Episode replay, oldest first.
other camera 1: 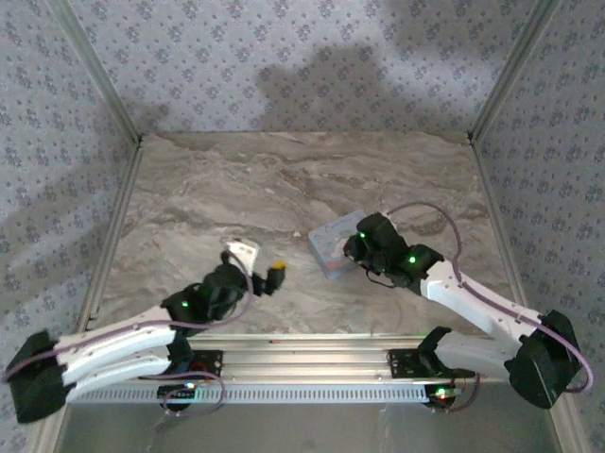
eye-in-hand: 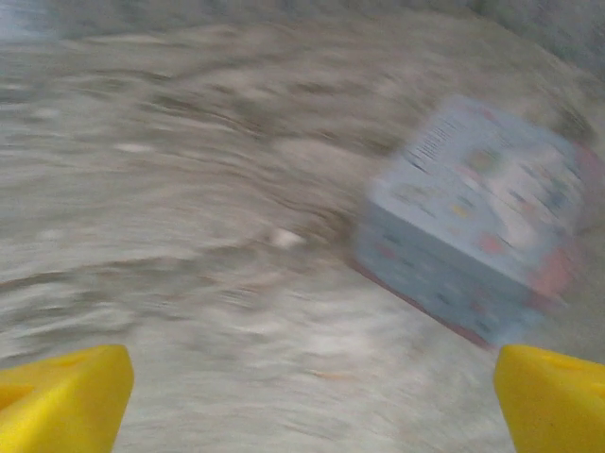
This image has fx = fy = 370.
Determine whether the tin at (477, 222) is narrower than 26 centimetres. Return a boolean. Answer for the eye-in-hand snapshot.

true

